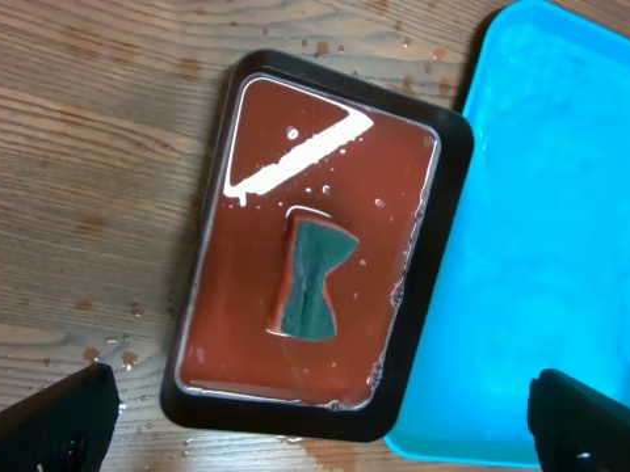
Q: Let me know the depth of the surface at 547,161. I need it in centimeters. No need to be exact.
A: The depth of the surface at 547,161 is 39 cm.
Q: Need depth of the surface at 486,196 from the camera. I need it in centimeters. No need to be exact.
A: In camera coordinates, the surface at 486,196 has a depth of 38 cm.
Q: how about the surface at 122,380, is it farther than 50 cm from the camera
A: Nope
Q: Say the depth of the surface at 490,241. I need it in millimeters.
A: From the lens, the surface at 490,241 is about 385 mm away.
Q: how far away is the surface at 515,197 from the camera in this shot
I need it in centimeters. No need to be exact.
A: Seen from the camera, the surface at 515,197 lies at a depth of 38 cm.
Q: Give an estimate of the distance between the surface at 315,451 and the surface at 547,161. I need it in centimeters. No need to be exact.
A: The real-world distance between the surface at 315,451 and the surface at 547,161 is approximately 34 cm.
